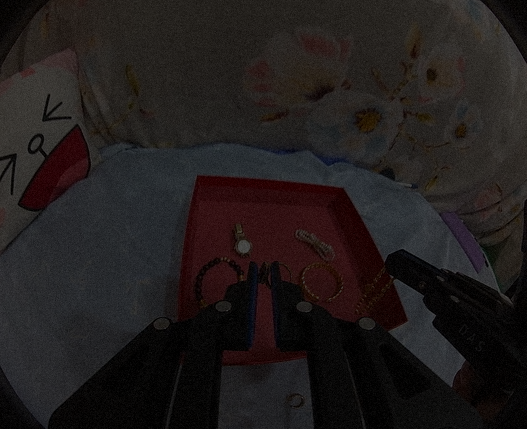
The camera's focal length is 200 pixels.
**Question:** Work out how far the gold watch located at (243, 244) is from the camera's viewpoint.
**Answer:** 254 mm

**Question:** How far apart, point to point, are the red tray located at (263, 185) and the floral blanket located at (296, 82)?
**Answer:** 199 mm

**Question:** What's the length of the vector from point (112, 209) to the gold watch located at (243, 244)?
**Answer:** 210 mm

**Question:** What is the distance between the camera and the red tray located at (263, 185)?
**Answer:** 306 mm

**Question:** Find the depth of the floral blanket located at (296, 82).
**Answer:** 304 mm

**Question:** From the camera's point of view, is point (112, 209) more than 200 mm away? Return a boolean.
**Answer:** True

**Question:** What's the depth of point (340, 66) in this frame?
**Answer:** 268 mm

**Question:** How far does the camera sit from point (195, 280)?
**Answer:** 215 mm

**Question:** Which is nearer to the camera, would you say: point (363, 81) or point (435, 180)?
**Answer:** Point (363, 81)

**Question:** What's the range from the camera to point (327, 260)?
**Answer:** 272 mm

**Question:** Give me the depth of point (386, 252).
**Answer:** 303 mm

